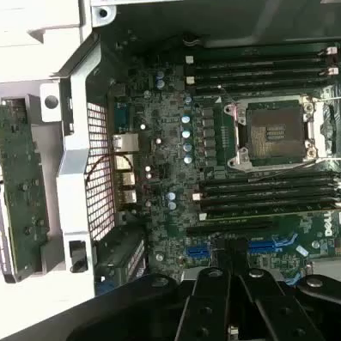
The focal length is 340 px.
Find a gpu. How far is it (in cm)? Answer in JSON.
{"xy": [21, 179], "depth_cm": 30.6}
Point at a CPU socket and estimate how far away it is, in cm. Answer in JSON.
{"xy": [276, 131], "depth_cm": 35.0}
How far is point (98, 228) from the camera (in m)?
0.269
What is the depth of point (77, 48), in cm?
20.1
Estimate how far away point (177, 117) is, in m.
0.349
